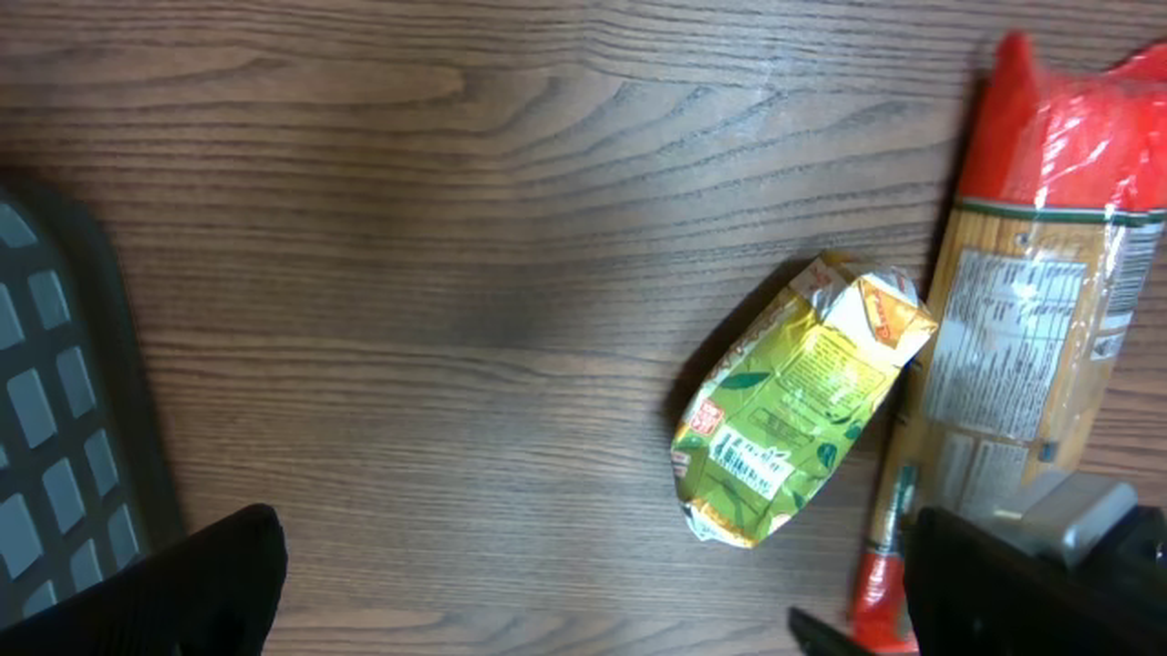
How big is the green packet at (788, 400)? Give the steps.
True size ≈ 13.9 cm
Opposite edges: (689, 524), (893, 270)
Size in the image = √((893 - 689)² + (524 - 270)²) = 326 px
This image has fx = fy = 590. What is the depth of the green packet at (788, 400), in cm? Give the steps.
Depth = focal length × true size / size in the image = 590 × 13.9 / 326 = 25.2 cm
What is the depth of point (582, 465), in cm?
30.7
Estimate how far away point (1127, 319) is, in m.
0.24
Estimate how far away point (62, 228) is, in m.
0.25
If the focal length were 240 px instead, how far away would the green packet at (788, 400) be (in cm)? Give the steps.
Depth = focal length × true size / size in the image = 240 × 13.9 / 326 = 10.2 cm
